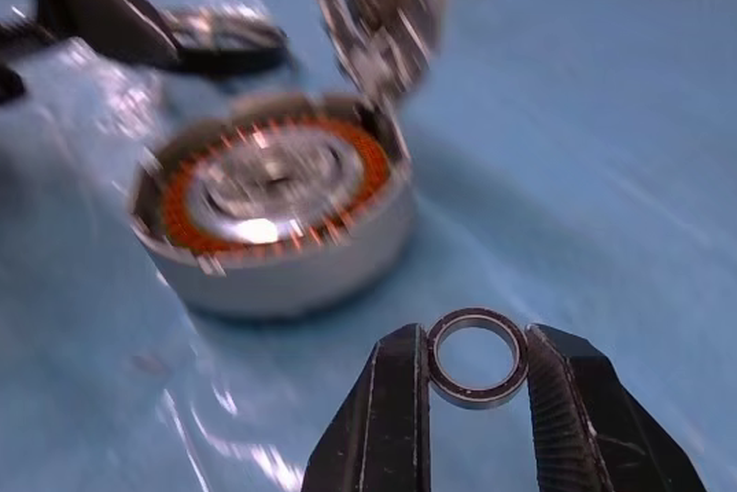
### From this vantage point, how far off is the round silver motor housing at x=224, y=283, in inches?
6.2 in

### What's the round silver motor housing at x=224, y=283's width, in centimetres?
8.6 cm

